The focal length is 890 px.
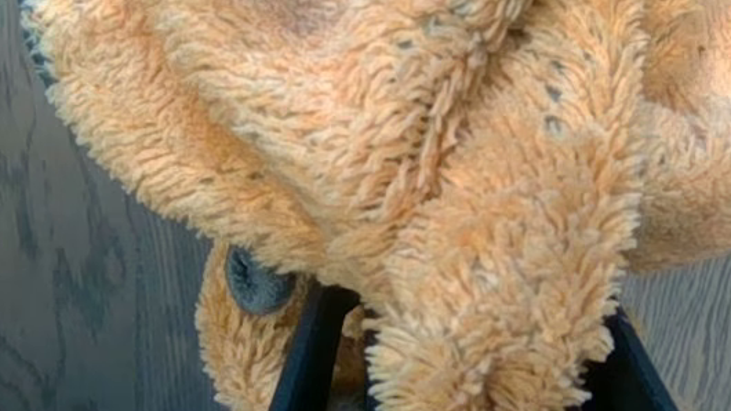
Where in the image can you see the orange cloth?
(458, 82)

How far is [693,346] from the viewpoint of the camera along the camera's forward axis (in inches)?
17.31

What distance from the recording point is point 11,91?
427 mm

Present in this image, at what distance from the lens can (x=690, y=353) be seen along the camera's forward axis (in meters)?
0.44

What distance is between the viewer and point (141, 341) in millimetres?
469
